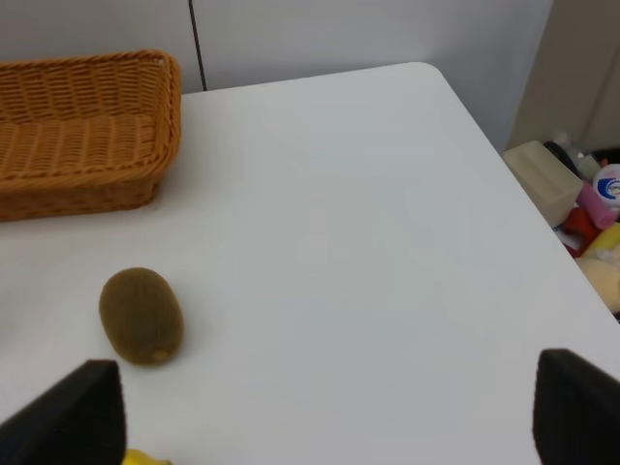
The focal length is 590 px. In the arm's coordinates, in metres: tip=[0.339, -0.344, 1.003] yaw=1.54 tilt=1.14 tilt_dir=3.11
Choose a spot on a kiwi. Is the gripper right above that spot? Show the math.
Kiwi: at (141, 316)
Spot straight below the gripper: below the picture
Offset right in the picture ≈ -0.105 m
Offset up in the picture ≈ 0.171 m
Picture right, in the arm's axes = (cos(yaw), sin(yaw)) = (cos(1.54), sin(1.54)) = (0.031, 1.000)
Picture up, in the arm's axes = (-sin(yaw), cos(yaw)) = (-1.000, 0.031)
Move = offset right × picture right + offset up × picture up = -0.105 × (0.031, 1.000) + 0.171 × (-1.000, 0.031) = (-0.174, -0.100) m
Goal = tip + move = (0.339, -0.344) + (-0.174, -0.100) = (0.165, -0.444) m
Distance to move = √((-0.174)² + (-0.100)²) = 0.201 m
Lined up (within 0.02 m)? 0.201 ≥ 0.02, so no
